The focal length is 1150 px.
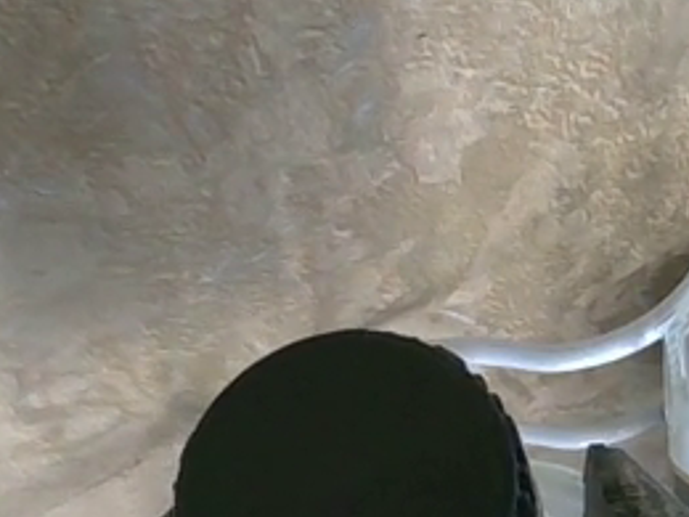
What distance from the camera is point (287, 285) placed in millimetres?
169

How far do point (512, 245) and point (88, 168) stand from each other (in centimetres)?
7.4

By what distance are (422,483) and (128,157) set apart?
0.061 m

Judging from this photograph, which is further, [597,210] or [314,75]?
[597,210]

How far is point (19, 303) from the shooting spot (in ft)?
0.491

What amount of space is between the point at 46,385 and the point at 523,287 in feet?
0.260

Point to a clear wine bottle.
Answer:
(359, 491)

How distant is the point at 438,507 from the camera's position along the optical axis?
0.093m

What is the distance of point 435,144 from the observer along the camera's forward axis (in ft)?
0.516

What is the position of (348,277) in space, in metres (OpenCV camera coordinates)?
(0.001, 0.003, 0.173)

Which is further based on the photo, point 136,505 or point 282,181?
point 136,505

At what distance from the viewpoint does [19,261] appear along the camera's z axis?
14.4 centimetres

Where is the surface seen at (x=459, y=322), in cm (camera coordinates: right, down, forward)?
(2.0, 1.1, 19.7)

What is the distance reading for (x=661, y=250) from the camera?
0.203 meters

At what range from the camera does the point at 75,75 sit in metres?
0.125

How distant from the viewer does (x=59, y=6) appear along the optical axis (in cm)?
11.8

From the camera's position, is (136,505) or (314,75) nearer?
(314,75)

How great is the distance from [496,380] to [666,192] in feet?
0.155
